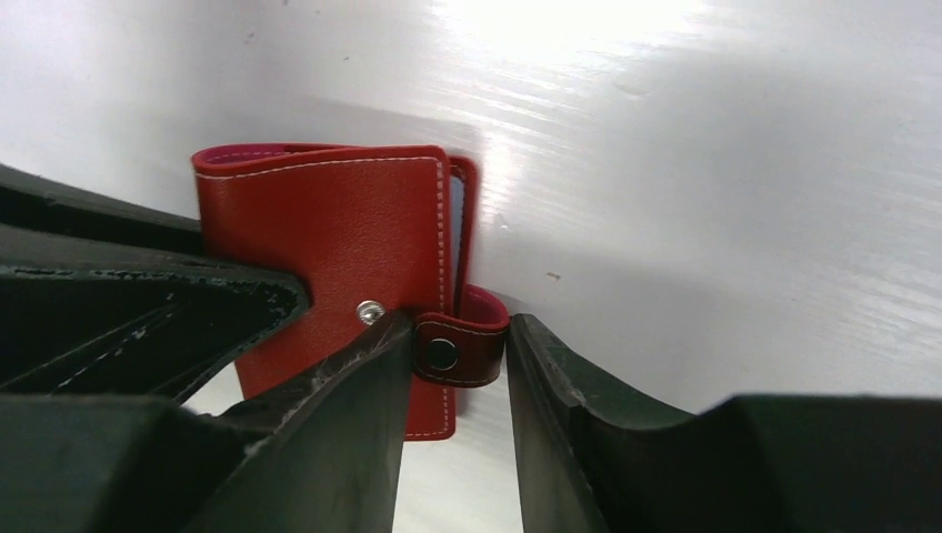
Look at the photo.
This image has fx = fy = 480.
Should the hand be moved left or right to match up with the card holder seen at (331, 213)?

Left, that's it.

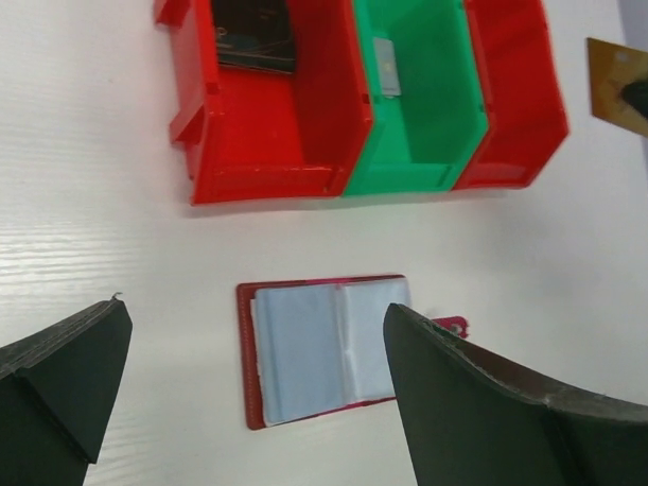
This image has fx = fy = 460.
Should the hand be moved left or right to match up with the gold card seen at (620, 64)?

Right, that's it.

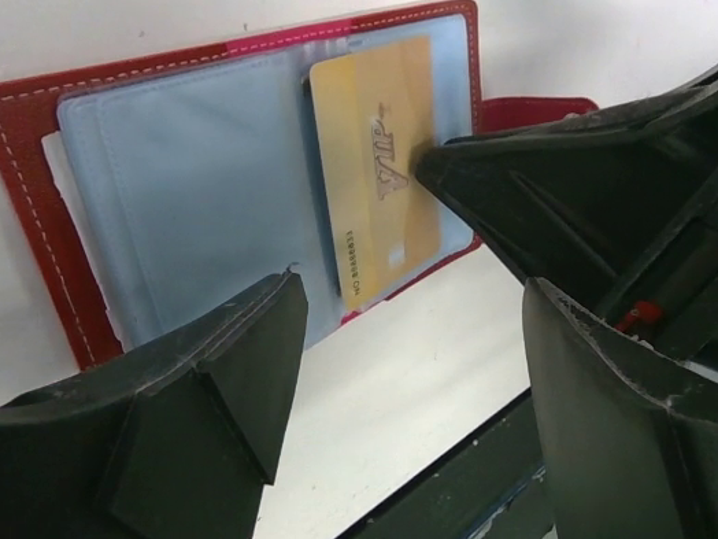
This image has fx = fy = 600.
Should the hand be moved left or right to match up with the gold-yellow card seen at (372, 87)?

Left, that's it.

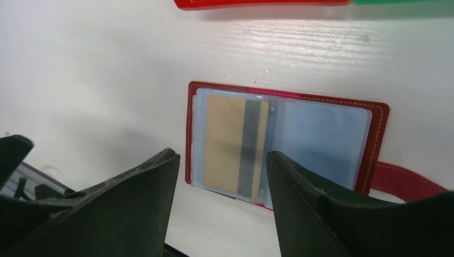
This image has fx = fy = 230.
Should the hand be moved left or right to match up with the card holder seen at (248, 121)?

Right, that's it.

